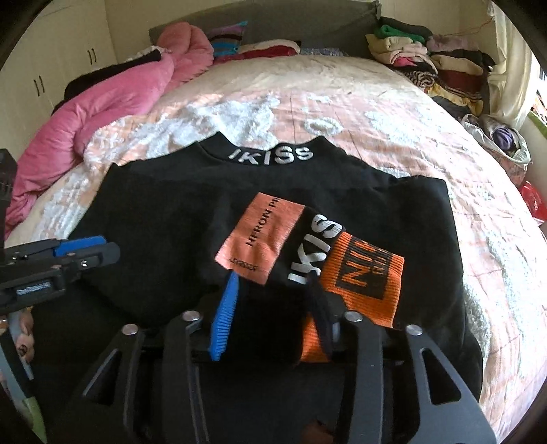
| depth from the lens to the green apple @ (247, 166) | Green apple not found. |
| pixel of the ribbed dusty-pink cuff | Ribbed dusty-pink cuff not found. |
